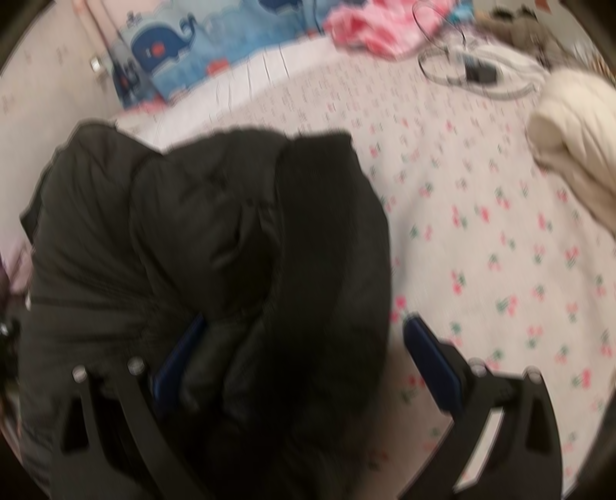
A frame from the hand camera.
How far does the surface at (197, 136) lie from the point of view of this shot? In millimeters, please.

455 mm.

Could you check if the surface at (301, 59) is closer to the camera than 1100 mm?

Yep.

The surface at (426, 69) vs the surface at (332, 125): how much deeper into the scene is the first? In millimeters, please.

55 mm.

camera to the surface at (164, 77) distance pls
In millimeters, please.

625 mm.

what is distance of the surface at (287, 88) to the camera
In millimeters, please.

407 mm.

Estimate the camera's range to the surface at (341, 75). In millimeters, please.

365 mm.

